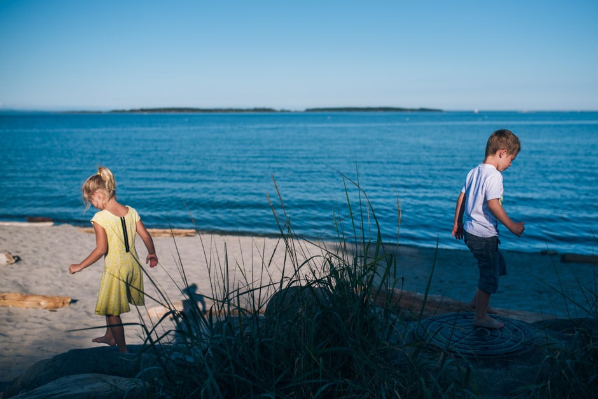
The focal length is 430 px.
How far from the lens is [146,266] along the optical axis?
29.8ft

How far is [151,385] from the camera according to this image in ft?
7.79

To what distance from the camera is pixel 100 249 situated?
4176 mm

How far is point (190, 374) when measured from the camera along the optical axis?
2367mm

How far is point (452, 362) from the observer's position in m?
2.57

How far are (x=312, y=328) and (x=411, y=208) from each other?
15.1 metres

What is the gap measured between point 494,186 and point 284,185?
59.3 ft

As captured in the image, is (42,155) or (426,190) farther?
(42,155)

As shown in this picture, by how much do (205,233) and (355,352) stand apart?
1140 centimetres

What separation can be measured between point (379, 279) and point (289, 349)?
16.2 feet

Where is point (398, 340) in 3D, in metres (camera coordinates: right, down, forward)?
(0.61, 0.87, 2.62)

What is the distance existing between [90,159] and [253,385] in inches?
1455

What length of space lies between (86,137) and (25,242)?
58.6m

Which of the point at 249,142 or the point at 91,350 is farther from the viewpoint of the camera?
the point at 249,142

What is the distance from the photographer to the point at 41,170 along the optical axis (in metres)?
28.2

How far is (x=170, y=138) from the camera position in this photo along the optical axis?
60094 mm

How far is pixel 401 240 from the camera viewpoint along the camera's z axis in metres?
12.9

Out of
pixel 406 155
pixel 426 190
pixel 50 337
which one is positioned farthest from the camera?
pixel 406 155

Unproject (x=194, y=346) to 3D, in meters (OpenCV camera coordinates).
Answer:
(-0.60, 0.85, 2.47)

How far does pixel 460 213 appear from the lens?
186 inches

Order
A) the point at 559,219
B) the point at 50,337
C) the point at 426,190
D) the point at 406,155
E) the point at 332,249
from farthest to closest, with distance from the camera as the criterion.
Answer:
the point at 406,155 > the point at 426,190 > the point at 559,219 > the point at 332,249 > the point at 50,337

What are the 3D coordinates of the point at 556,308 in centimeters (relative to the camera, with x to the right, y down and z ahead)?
(417, 177, 691)

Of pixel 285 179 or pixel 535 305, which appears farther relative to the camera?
pixel 285 179
